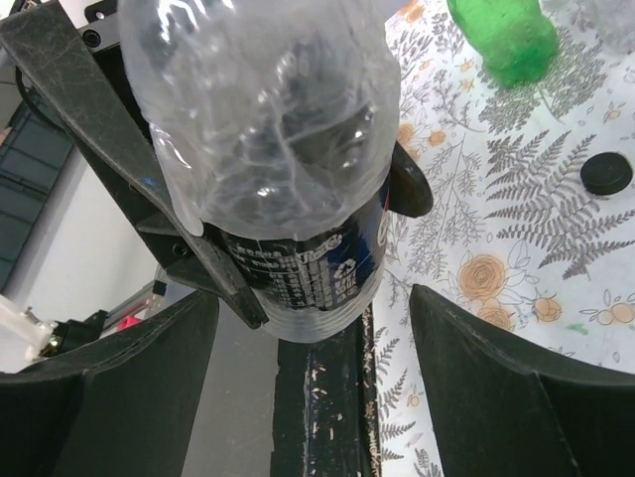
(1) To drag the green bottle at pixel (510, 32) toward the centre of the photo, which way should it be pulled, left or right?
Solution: left
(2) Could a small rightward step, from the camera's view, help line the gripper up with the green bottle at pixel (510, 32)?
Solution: yes
